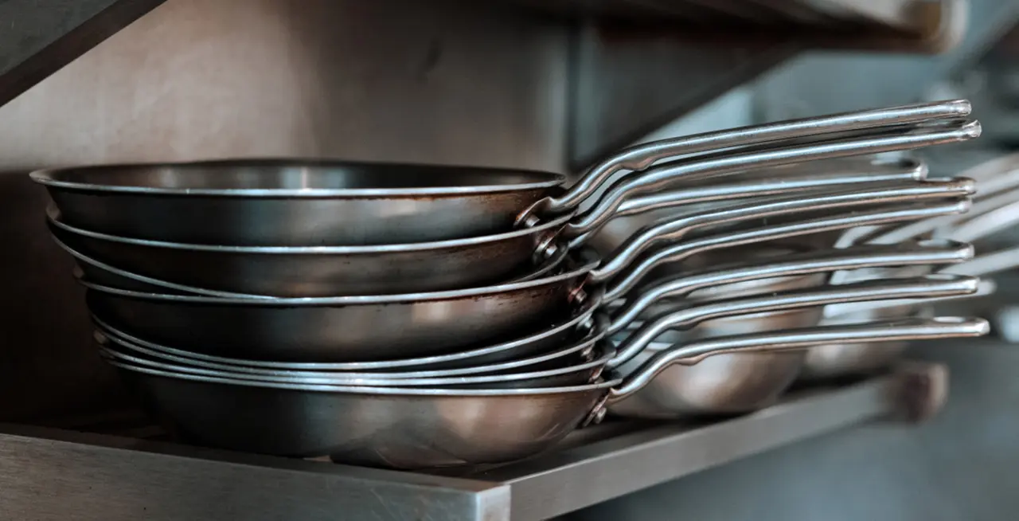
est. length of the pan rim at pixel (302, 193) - 0.264m
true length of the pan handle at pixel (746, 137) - 0.230m
